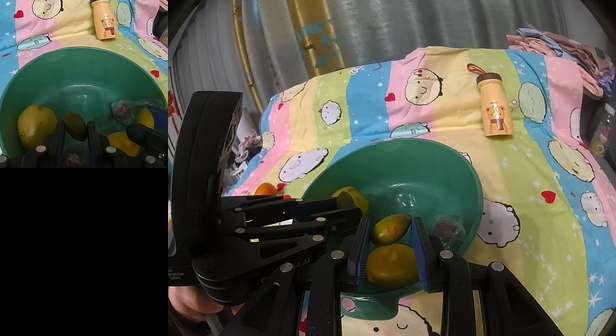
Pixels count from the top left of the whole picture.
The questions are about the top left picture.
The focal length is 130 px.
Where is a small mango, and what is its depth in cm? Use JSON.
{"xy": [75, 126], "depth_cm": 11.2}
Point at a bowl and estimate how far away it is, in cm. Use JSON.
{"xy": [43, 72], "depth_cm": 19.2}
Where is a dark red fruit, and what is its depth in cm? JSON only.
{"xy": [70, 164], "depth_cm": 13.6}
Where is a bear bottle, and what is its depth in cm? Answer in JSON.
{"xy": [104, 17], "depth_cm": 32.6}
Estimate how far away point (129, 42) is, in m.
0.398
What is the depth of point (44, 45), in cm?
34.1
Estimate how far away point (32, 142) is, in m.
0.138
